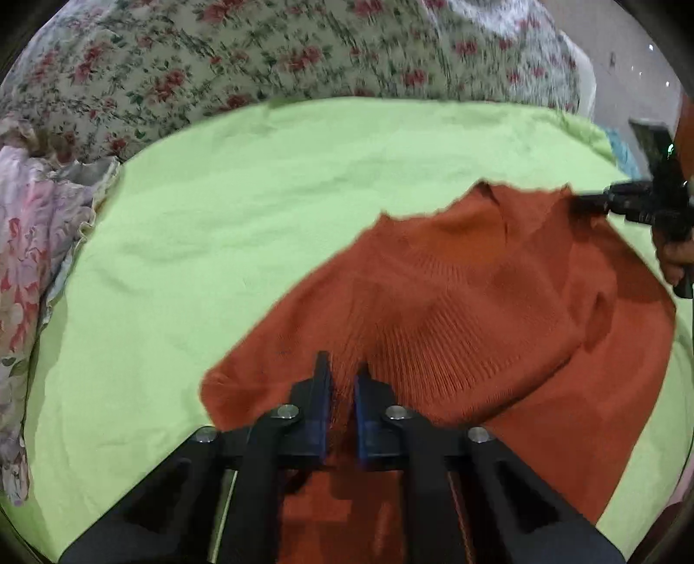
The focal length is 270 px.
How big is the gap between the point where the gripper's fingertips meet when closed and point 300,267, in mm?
100

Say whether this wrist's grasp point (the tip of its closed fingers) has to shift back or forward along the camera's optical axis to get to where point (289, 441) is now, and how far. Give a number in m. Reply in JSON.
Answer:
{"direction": "back", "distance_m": 0.059}

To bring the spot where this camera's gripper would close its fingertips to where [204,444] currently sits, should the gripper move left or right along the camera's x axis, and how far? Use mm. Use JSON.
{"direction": "left", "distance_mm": 41}

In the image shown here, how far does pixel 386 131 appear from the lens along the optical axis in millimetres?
276

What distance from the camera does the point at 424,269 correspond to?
180 millimetres

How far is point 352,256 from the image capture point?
7.28 inches

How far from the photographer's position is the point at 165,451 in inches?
5.30

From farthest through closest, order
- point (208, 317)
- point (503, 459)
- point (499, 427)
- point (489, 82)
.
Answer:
point (489, 82), point (208, 317), point (499, 427), point (503, 459)

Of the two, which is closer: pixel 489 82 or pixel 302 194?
pixel 302 194

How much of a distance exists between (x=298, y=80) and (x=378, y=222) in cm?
23.6

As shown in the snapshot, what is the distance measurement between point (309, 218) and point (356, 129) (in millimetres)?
142

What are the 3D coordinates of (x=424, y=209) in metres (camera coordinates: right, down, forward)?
(0.077, -0.077, 0.237)

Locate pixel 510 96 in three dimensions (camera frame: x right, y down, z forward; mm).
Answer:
(340, -395, 356)

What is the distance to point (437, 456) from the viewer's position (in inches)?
2.41

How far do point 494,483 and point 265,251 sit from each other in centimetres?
21.3

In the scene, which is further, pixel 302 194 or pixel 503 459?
pixel 302 194

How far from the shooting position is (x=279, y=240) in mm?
221

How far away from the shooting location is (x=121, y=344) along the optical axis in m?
0.154

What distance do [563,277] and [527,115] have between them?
421 millimetres

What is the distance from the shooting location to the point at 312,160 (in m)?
0.257

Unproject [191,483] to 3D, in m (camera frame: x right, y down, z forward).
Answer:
(-0.040, 0.050, 0.048)

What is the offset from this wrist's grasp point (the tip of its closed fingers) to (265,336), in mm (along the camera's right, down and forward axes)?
(-47, -8, 26)

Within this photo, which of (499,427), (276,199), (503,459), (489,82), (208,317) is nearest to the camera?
(503,459)

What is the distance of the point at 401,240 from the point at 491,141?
0.264m

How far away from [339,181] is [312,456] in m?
0.239

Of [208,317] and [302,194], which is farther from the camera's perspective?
[302,194]

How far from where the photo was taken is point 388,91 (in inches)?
12.25
